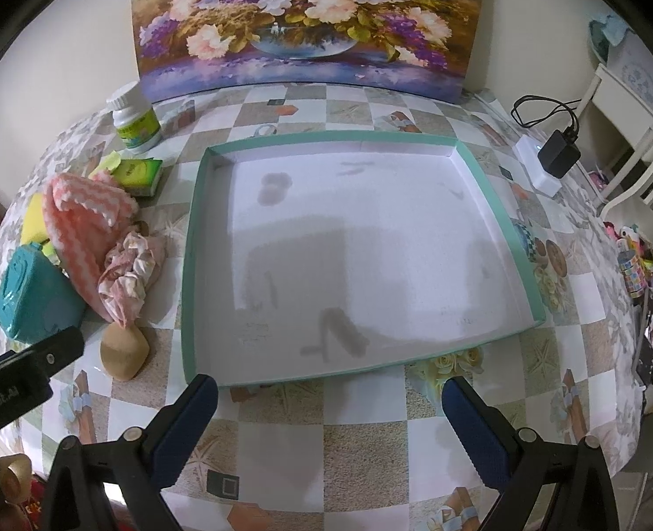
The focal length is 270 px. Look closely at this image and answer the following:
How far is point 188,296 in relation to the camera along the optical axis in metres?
0.181

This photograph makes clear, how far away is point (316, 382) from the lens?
0.598ft

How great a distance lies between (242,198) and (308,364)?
0.557ft

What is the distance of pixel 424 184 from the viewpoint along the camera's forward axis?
27.7 centimetres

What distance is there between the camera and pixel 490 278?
0.228 meters

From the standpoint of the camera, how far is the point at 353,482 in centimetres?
14.3

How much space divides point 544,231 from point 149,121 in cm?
55.5

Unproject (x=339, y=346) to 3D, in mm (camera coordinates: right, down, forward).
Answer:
(10, 60, 194)

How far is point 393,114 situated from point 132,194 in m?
0.359

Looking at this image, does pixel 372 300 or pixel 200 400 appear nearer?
pixel 200 400

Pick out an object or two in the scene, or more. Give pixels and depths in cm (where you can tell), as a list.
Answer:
- teal hard plastic box (32,295)
- yellow sponge (32,223)
- pink-and-white fuzzy cloth (81,216)
- green packet (140,174): 24.2 cm
- black adapter (546,159)
- white bottle (136,119): 25.6 cm

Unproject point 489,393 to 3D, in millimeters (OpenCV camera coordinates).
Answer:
(141, 105, 182)

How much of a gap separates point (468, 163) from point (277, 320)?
0.910ft

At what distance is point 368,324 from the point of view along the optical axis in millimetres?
203

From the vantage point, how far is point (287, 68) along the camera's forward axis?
0.374 metres

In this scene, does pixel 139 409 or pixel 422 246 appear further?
pixel 422 246

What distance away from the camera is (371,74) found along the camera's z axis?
0.380 m
